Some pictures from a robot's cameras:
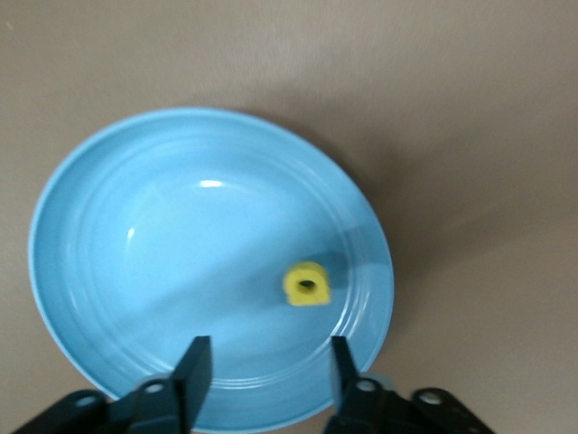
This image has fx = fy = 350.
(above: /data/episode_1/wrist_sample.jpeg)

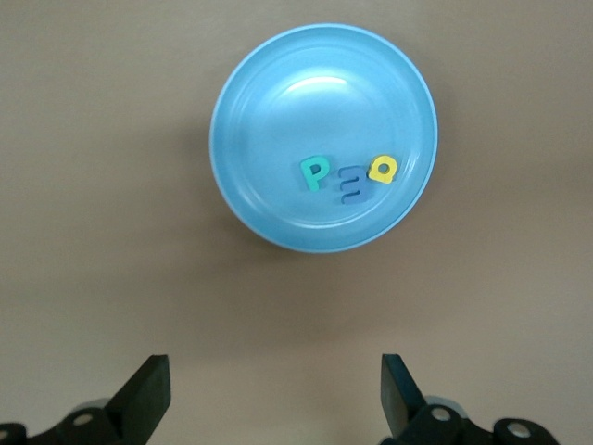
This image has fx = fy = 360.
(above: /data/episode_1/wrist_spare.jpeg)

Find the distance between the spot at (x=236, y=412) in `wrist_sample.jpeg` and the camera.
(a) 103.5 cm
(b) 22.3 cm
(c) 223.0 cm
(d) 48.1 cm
b
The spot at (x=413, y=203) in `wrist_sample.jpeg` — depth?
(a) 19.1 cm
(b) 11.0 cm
a
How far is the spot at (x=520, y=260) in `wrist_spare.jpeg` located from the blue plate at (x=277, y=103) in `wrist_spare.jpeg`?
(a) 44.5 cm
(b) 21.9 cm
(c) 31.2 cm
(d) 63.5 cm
c
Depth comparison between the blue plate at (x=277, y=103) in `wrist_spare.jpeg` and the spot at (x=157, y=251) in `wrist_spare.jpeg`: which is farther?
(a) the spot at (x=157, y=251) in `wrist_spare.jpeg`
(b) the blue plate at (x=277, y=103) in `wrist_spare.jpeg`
a
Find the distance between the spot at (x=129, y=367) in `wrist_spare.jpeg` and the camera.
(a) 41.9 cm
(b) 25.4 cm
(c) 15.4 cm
a
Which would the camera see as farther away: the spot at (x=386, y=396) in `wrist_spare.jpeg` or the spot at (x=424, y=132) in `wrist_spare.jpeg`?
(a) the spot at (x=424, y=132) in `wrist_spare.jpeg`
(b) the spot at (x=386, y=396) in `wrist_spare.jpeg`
a
